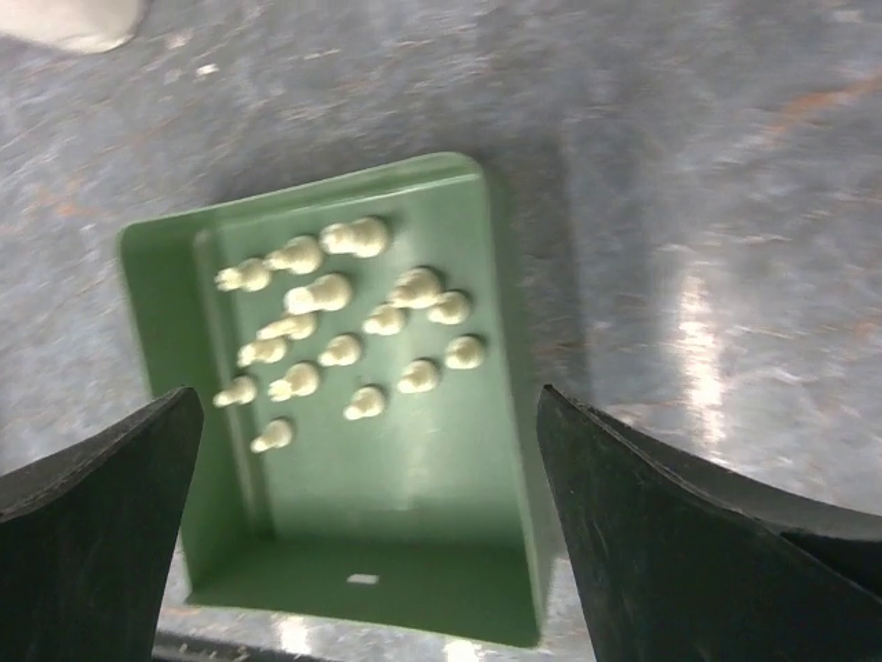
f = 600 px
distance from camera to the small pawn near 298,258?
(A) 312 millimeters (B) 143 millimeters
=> (A) 312 millimeters
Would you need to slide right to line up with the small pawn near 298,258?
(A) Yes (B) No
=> (B) No
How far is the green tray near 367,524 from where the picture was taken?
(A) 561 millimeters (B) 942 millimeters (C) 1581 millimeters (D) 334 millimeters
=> (D) 334 millimeters
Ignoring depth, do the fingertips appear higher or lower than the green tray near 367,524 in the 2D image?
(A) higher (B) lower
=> (A) higher
